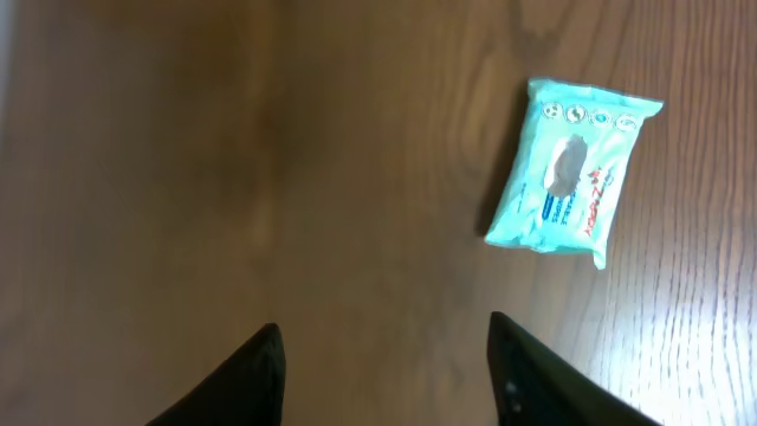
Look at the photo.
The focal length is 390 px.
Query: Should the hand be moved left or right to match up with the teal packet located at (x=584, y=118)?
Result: right
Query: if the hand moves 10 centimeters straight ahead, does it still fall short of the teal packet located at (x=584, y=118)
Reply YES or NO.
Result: YES
